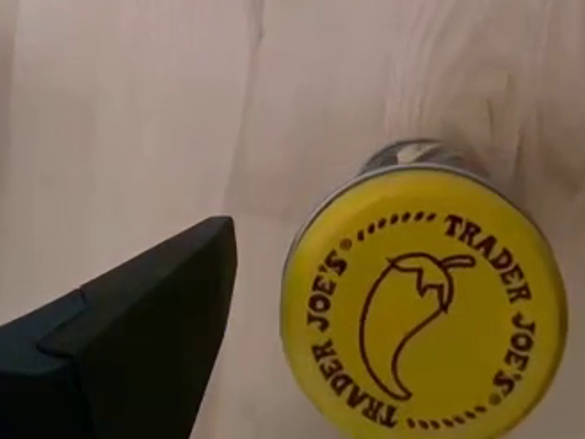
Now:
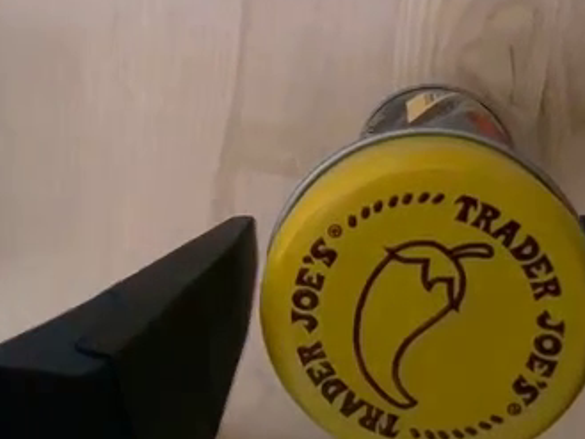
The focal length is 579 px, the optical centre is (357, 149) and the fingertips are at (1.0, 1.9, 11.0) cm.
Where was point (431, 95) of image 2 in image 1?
[418, 146]
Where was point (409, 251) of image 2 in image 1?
[406, 261]
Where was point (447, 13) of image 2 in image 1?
[431, 75]
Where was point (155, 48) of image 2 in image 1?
[168, 100]
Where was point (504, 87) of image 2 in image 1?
[483, 141]
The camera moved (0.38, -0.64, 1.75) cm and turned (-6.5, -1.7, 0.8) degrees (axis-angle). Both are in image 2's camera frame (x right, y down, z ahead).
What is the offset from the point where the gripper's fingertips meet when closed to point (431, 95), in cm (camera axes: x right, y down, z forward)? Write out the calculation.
Same point in image 1: (418, 146)
Lens distortion: small
Without the rotation = (418, 146) rotated by (6.5, 1.7, -0.8) degrees = (435, 79)
Disparity in y = 79 - 95 = -16 px
Pixels from centre = 79 - 149 = -70 px
Depth = (focal length × move down - pixels from centre × move ahead) / disparity = (579 × (-0.64) - (-70) × 1.75) / (-16) = (-370.56 - (-122.5)) / (-16) = -248.06 / (-16) = 15.5 cm
Right of the camera = (x - centre x) × depth / focal length = (431 - 357) × 15.5 / 579 = 2.0 cm
Down from the camera = (y - centre y) × depth / focal length = (95 - 149) × 15.5 / 579 = -1.4 cm
Offset = (right, down, depth) - fingertips = (2.0, -1.4, 15.5) - (1.0, 1.9, 11.0) = (1.0, -3.3, 4.5) cm
Between the fingers? no
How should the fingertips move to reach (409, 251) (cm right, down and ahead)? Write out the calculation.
Same point in image 1: (406, 261)
Lens distortion: small
Without the rotation = (406, 261) rotated by (6.5, 1.7, -0.8) degrees = (424, 193)
Disparity in y = 193 - 251 = -58 px
Pixels from centre = 193 - 149 = 44 px
Depth = (focal length × move down - pixels from centre × move ahead) / disparity = (579 × (-0.64) - 44 × 1.75) / (-58) = (-370.56 - 77) / (-58) = -447.56 / (-58) = 7.7 cm
Right of the camera = (x - centre x) × depth / focal length = (409 - 357) × 7.7 / 579 = 0.7 cm
Down from the camera = (y - centre y) × depth / focal length = (251 - 149) × 7.7 / 579 = 1.4 cm
Offset = (right, down, depth) - fingertips = (0.7, 1.4, 7.7) - (1.0, 1.9, 11.0) = (-0.3, -0.5, -3.3) cm
Between the fingers? maybe
